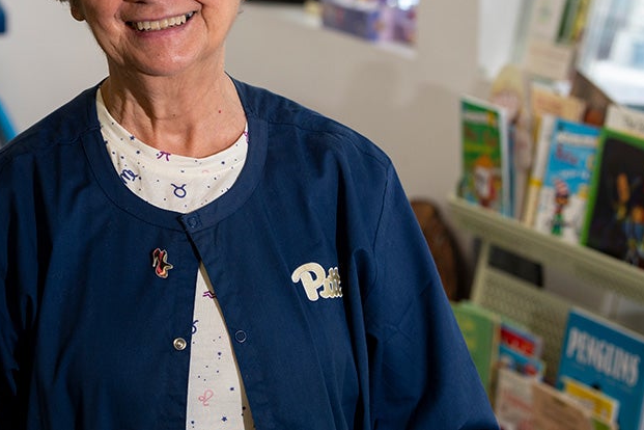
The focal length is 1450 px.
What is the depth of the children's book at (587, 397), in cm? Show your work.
Opposite edges: (561, 383), (618, 415)
Real span ≈ 12.2 cm
Span in pixels = √((618 − 561)² + (415 − 383)²) = 65 px
Distance from the camera = focal length × real span ÷ span in pixels = 1450 × 12.2 ÷ 65 = 272.2 cm
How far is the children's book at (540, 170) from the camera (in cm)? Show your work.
Opposite edges: (549, 114), (526, 224)
Real span ≈ 22.1 cm
Span in pixels = √((549 − 526)² + (224 − 114)²) = 112 px
Distance from the camera = focal length × real span ÷ span in pixels = 1450 × 22.1 ÷ 112 = 286.1 cm
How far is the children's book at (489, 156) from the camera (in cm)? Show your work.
Opposite edges: (486, 102), (486, 208)
Real span ≈ 21.6 cm
Span in pixels = 208 − 102 = 106 px
Distance from the camera = focal length × real span ÷ span in pixels = 1450 × 21.6 ÷ 106 = 295.5 cm
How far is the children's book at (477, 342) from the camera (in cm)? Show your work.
Opposite edges: (454, 303), (491, 396)
Real span ≈ 20.4 cm
Span in pixels = √((491 − 454)² + (396 − 303)²) = 100 px
Distance from the camera = focal length × real span ÷ span in pixels = 1450 × 20.4 ÷ 100 = 295.8 cm
